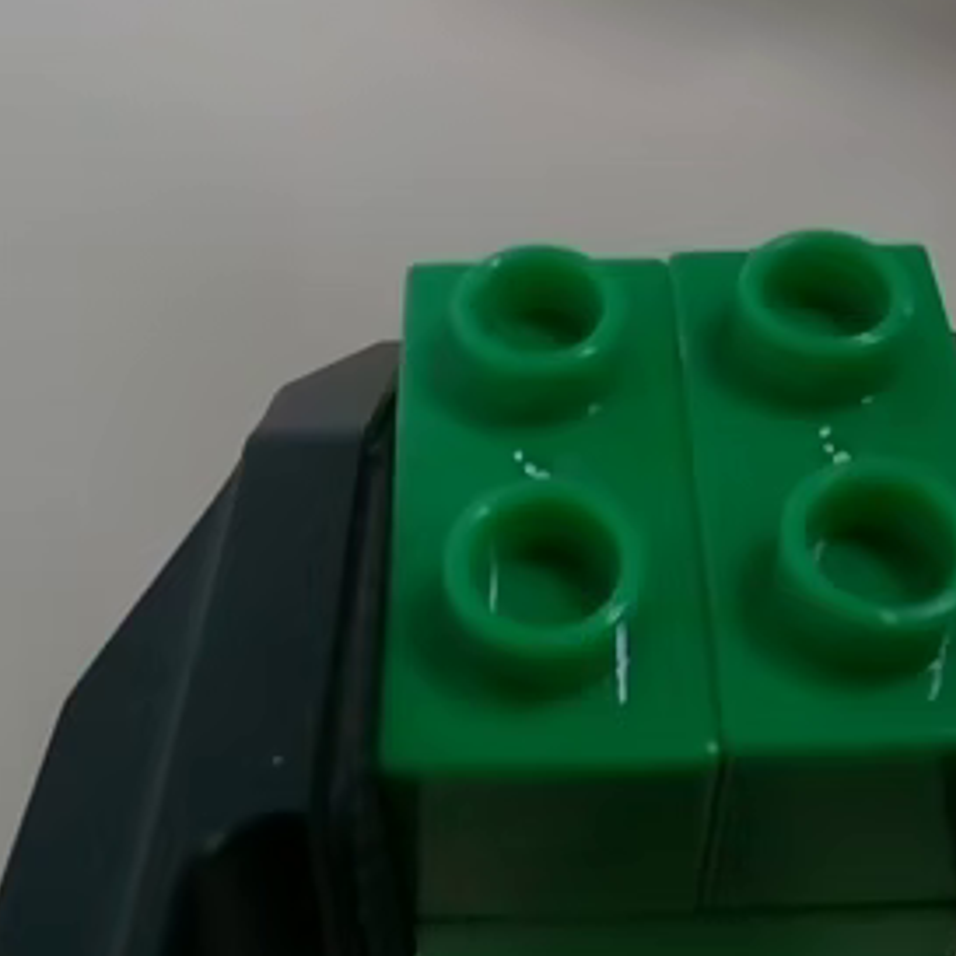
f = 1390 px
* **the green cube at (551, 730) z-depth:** 63 mm
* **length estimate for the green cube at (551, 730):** 36 mm
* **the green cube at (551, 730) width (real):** 15 mm
